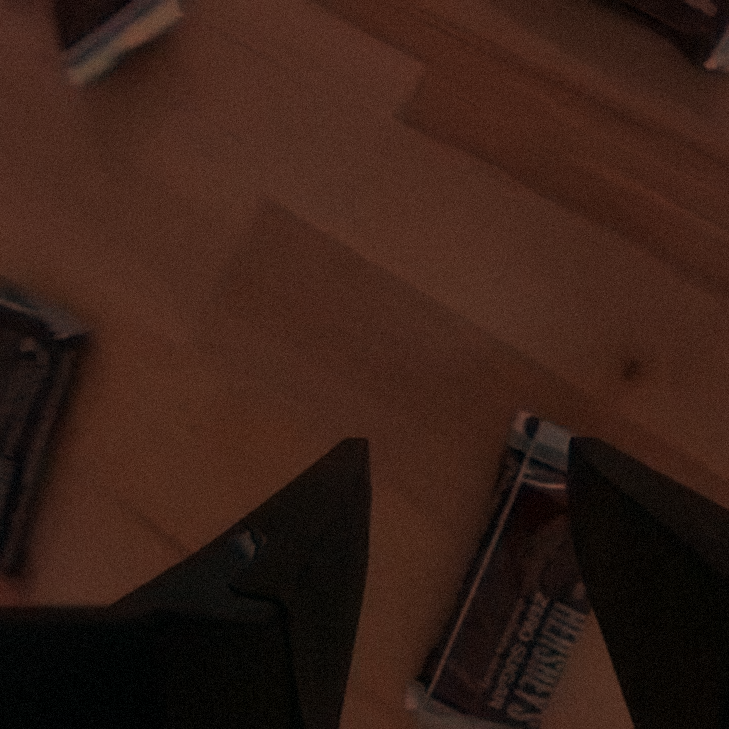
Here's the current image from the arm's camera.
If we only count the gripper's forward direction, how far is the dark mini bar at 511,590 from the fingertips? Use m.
0.025 metres
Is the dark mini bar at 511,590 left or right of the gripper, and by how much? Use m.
0.010 metres right
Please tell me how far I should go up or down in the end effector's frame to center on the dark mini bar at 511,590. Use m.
0.046 metres down
